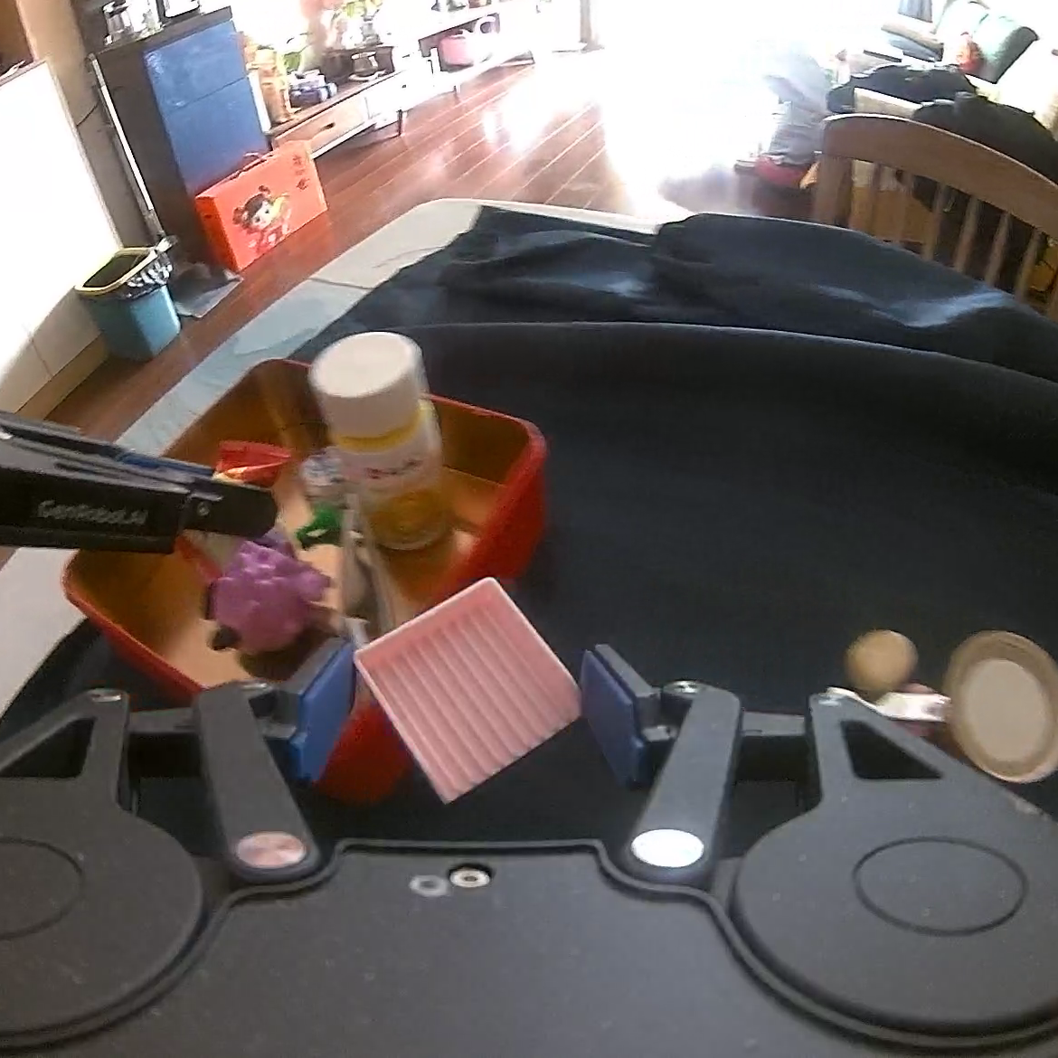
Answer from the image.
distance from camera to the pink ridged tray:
13.2 cm
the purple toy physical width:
4.7 cm
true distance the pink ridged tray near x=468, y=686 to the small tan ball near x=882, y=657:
21.6 cm
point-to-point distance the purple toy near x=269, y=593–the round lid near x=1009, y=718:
33.9 cm
